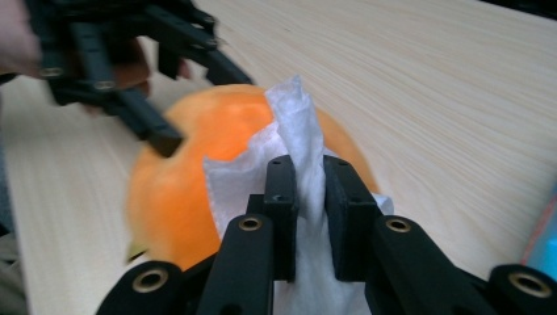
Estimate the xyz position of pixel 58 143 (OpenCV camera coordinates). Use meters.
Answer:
(-0.209, -0.013, 0.270)

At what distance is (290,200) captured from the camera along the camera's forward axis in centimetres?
7.3

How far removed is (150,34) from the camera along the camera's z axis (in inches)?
7.30

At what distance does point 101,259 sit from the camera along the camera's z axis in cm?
19.2

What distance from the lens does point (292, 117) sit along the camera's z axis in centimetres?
11.4

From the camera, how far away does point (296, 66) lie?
0.330 metres

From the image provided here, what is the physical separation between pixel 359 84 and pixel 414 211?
0.499 ft

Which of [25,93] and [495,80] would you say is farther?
[25,93]

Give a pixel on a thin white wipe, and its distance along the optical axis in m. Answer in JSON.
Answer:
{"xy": [298, 163], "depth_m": 0.098}

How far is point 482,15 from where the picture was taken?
38.4 centimetres

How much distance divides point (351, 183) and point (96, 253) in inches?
7.62

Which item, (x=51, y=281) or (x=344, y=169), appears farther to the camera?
(x=51, y=281)

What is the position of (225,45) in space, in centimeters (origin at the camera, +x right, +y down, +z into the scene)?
(-6.9, -14.7, 37.3)

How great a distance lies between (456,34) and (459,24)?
31 millimetres

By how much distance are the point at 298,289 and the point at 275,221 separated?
2.1 cm

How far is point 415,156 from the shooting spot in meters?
0.232

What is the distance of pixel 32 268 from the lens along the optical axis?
0.191 metres

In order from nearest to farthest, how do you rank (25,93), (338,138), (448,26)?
1. (338,138)
2. (25,93)
3. (448,26)
